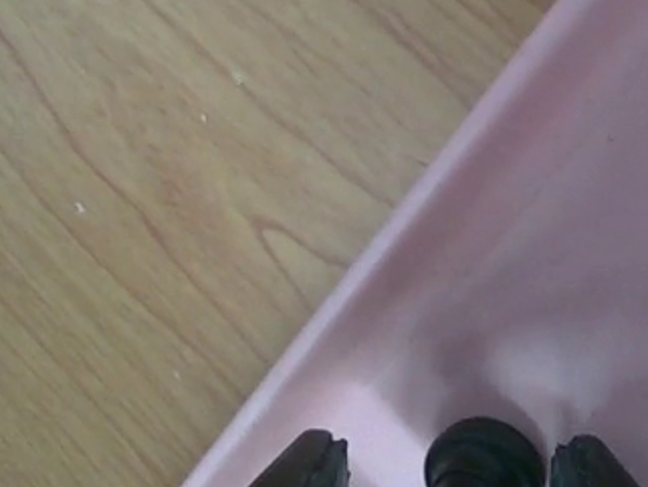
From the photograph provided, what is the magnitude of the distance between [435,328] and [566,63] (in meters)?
0.039

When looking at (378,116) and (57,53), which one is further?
(57,53)

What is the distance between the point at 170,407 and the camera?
13.8 cm

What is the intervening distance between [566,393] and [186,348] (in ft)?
0.207

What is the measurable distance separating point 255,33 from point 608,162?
51 mm

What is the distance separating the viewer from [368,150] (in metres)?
0.103

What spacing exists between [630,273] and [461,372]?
27 millimetres

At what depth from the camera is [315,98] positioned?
105 millimetres

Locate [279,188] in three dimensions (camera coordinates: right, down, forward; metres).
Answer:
(-0.006, -0.008, 0.113)

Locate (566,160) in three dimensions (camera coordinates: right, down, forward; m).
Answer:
(0.027, -0.009, 0.086)

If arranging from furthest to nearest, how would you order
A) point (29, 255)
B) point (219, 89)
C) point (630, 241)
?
point (29, 255)
point (219, 89)
point (630, 241)

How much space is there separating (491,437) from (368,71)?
0.160 ft

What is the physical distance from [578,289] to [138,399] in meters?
0.083

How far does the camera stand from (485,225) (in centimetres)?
9.3

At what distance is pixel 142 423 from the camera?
143 mm

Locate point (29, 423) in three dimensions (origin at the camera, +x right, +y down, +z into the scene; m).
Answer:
(-0.055, 0.034, 0.161)

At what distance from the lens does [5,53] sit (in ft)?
0.446

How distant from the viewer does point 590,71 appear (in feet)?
0.264

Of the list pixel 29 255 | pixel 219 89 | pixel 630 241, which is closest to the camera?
pixel 630 241

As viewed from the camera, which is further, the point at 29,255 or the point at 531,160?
the point at 29,255

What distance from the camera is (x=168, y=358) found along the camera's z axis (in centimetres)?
13.5

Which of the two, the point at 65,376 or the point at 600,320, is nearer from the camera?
the point at 600,320

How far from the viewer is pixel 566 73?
3.18 inches
